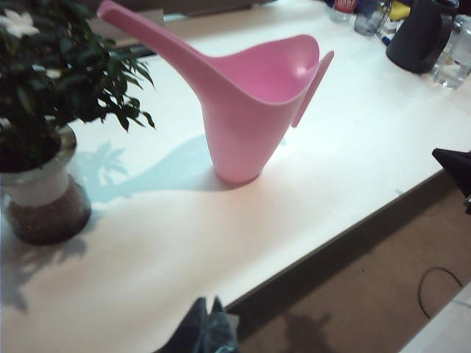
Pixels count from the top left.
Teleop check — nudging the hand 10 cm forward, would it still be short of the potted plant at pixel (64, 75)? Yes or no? yes
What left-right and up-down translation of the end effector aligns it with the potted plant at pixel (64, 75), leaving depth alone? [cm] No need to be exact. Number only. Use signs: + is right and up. (-12, 3)
